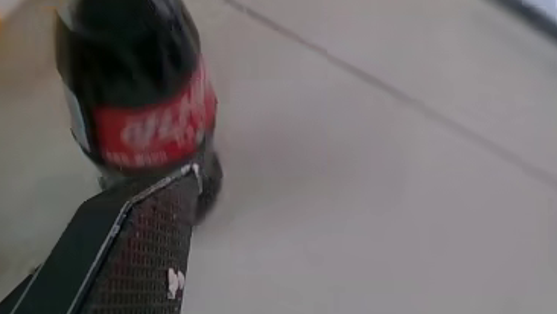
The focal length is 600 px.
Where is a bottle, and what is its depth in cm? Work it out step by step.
Location: (130, 54)
Opposite edges: (57, 52), (193, 22)
Span in pixels = √((193 - 57)² + (52 - 22)²) = 139 px
Physical span ≈ 4.5 cm
Distance = focal length × physical span / span in pixels = 600 × 4.5 / 139 = 19.4 cm
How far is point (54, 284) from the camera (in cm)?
6.5
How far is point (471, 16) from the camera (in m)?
0.397
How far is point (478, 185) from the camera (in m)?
0.338
